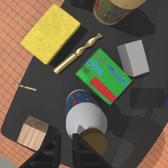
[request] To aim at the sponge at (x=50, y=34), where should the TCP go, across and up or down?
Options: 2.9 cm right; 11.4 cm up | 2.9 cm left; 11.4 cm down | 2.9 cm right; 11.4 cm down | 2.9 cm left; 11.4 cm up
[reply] 2.9 cm left; 11.4 cm up
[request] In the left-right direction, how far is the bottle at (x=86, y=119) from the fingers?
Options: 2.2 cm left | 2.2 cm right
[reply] 2.2 cm right
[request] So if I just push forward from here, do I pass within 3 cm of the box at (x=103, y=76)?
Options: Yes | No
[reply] No
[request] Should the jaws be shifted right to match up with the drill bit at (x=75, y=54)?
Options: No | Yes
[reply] Yes
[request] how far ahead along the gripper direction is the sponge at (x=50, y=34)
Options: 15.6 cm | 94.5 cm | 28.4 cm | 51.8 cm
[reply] 15.6 cm
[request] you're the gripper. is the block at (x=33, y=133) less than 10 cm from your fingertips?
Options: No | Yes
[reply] No
